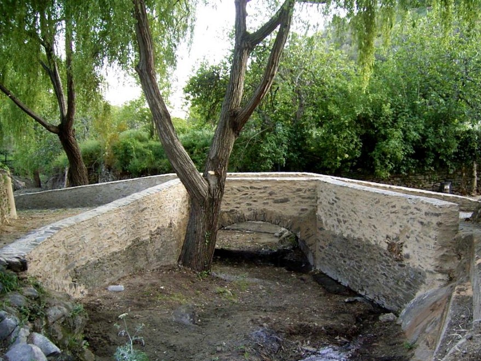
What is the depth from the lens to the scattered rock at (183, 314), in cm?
600.4
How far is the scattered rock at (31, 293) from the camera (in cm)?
422.3
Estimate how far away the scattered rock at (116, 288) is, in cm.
617.2
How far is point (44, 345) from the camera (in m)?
3.652
